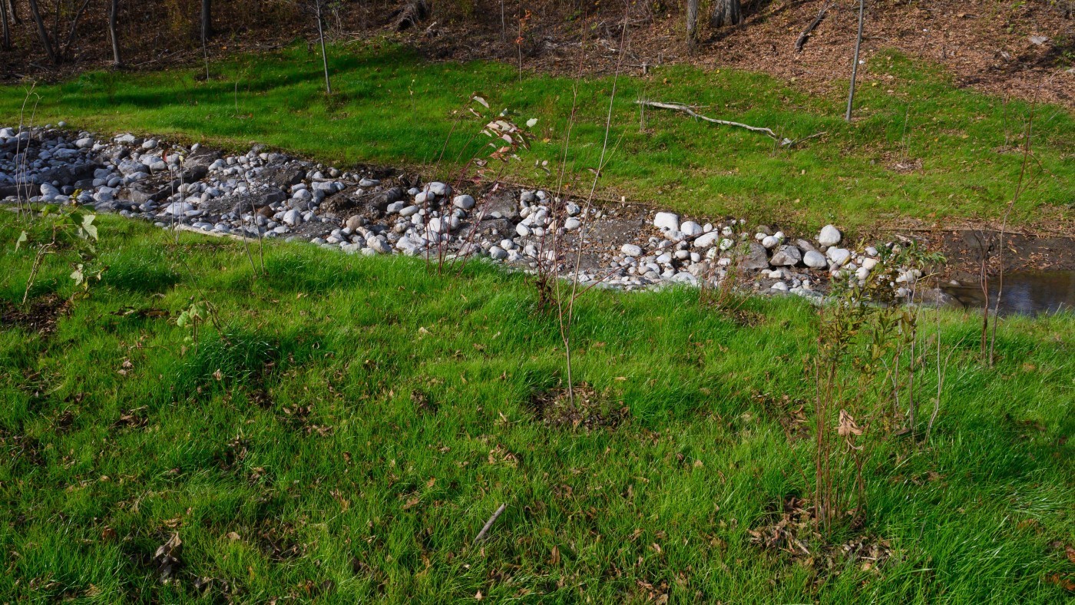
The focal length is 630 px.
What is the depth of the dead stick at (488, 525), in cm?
284.8
